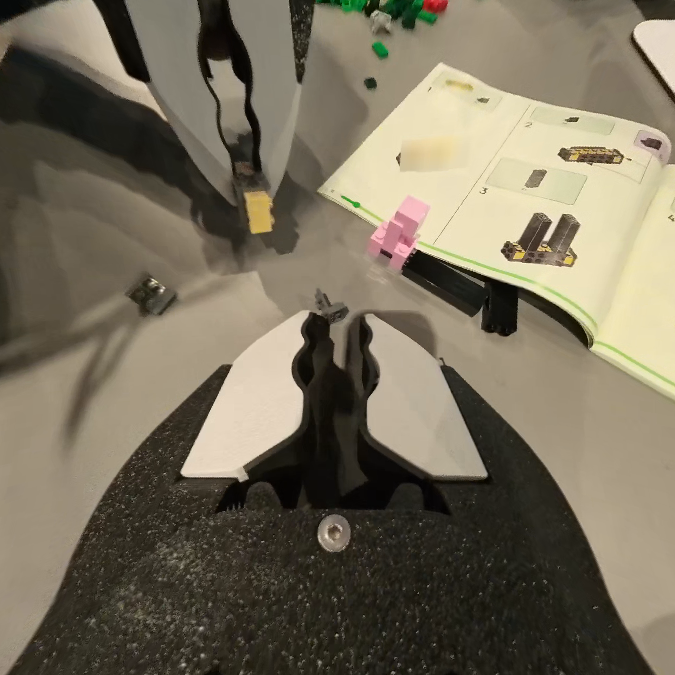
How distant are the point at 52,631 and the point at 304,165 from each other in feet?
0.744

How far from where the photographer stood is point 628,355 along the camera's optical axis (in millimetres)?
157

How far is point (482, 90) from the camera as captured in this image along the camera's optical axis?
23.1cm

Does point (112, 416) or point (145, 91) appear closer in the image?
point (112, 416)

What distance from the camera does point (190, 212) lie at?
18.1 cm

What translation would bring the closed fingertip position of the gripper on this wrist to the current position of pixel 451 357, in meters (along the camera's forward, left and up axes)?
(0.013, -0.063, -0.020)

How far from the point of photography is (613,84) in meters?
0.241

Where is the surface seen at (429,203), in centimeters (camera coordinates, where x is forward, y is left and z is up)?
(18.9, -6.1, 9.0)

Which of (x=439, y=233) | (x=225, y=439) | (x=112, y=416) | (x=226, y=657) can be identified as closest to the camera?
(x=226, y=657)

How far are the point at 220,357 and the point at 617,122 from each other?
31.6 centimetres

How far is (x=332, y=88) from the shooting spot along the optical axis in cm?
22.5

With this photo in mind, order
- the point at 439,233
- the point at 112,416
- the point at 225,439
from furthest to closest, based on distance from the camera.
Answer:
the point at 439,233 > the point at 112,416 > the point at 225,439

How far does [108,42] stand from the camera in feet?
0.761

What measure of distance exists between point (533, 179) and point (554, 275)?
0.081 meters

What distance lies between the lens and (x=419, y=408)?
0.258ft

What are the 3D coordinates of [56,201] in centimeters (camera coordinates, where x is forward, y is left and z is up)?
(17.9, 17.8, 8.6)

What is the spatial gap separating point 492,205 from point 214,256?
179 mm

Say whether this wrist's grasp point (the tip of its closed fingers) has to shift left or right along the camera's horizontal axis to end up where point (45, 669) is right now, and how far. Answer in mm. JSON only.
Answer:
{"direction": "left", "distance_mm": 40}

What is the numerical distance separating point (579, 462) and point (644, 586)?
2.06 inches

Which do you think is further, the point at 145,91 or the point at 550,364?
the point at 145,91

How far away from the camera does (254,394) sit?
8.2 centimetres

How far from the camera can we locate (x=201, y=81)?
4.85 inches

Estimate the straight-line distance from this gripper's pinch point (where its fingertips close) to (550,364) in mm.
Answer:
121

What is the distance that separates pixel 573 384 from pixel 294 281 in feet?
0.542

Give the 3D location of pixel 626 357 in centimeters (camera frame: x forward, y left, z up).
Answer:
(15.6, -16.0, -1.1)

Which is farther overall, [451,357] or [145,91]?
[145,91]

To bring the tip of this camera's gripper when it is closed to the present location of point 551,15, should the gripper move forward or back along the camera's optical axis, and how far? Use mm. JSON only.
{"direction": "forward", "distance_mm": 129}
